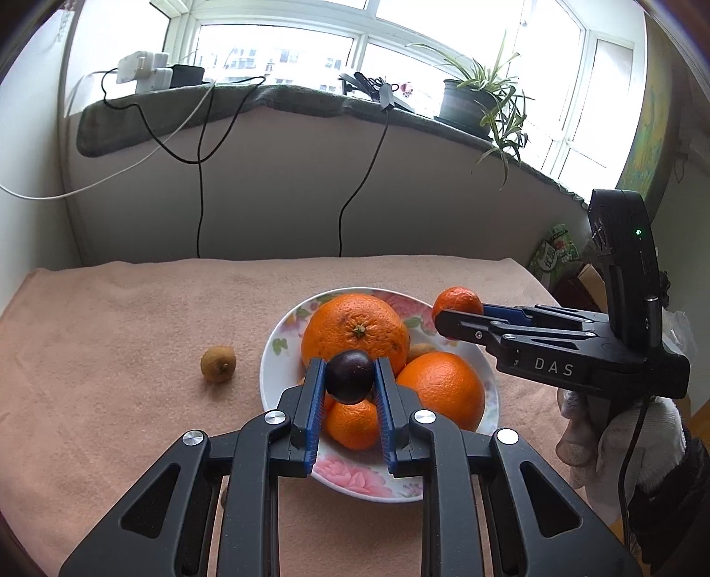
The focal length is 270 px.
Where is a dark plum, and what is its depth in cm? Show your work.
Pixel: (349, 376)
Endpoints: (349, 350), (349, 405)
Size in the image = 405 - 350 = 55 px
Actual size ≈ 2.4 cm
Depth = focal length · actual size / size in the image = 270 · 2.4 / 55 = 11.8 cm
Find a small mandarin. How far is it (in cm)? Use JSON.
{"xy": [353, 424], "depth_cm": 14.3}
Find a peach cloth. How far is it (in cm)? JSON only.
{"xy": [133, 333], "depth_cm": 18.0}
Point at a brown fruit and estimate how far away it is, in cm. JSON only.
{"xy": [218, 364], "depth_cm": 16.8}
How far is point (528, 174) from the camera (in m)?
0.51
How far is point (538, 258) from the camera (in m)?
0.73
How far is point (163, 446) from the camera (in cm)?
12.8
